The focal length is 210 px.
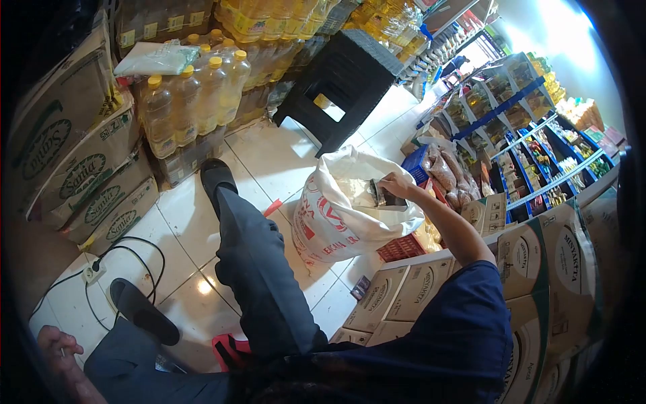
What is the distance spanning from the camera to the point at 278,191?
0.86 meters

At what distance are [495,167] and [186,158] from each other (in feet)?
11.62

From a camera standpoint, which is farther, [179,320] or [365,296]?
[365,296]

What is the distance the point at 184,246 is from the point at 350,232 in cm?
55.8

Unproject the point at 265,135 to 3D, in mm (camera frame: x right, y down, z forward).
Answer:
(-256, -307, 926)

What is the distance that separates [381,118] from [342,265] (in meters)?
1.23

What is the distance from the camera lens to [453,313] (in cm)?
20.8

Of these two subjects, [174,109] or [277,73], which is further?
[277,73]

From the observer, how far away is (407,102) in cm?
206.4

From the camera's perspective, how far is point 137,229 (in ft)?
1.70

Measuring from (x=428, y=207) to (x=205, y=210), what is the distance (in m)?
0.72

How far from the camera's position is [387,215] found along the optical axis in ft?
2.42

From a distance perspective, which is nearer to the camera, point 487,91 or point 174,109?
point 174,109

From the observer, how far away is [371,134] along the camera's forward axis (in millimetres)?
1364

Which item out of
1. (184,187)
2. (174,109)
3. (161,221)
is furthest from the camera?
(184,187)

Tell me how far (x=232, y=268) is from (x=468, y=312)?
1.129 ft

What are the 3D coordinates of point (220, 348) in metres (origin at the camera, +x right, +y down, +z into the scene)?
(-0.292, 0.439, 0.440)

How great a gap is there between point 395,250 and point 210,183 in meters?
0.87

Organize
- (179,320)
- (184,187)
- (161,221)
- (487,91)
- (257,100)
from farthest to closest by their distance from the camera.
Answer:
(487,91)
(257,100)
(184,187)
(161,221)
(179,320)

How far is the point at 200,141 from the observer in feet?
1.88

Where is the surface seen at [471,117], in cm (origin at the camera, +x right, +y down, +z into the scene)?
(138.0, -74.9, 137.9)

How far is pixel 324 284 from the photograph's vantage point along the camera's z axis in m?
0.81

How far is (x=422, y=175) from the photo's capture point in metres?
1.10
